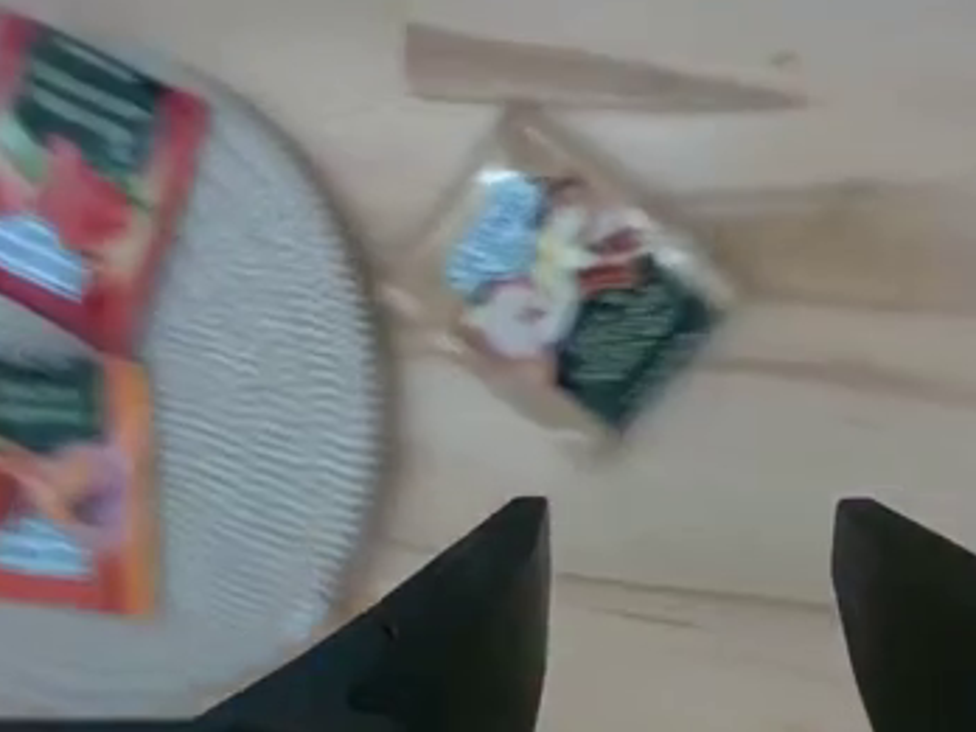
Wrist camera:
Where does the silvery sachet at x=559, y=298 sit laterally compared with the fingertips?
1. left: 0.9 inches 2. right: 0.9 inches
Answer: 1
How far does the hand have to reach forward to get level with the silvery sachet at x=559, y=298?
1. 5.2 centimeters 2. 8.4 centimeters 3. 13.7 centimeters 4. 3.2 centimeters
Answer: 3
